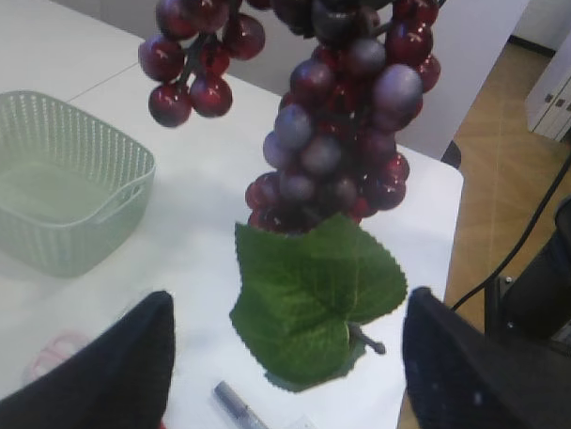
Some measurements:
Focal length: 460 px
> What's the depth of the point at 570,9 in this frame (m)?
Maybe 2.904 metres.
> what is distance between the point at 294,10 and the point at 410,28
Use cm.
Straight line: 5.6 centimetres.
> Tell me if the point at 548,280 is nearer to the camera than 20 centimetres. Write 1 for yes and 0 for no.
0
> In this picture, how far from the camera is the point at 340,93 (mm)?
224 millimetres from the camera.
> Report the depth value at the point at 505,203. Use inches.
About 74.9 inches.
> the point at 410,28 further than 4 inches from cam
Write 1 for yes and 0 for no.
1
